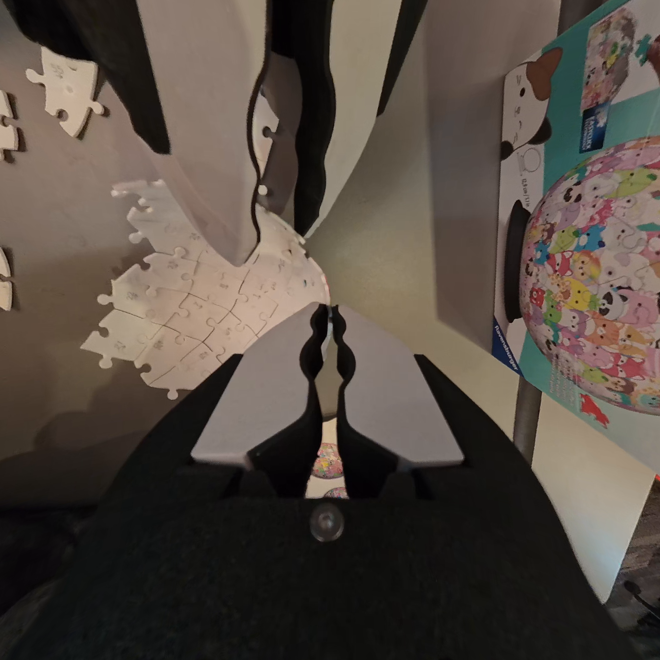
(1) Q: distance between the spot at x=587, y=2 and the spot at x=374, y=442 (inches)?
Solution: About 10.4in.
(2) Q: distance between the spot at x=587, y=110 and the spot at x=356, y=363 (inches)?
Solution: About 6.1in.
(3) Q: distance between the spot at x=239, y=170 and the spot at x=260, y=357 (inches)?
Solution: About 2.2in.
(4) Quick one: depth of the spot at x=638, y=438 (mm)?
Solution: About 131mm.
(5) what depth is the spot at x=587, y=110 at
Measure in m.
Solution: About 0.123m.
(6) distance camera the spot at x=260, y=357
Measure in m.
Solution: About 0.092m.
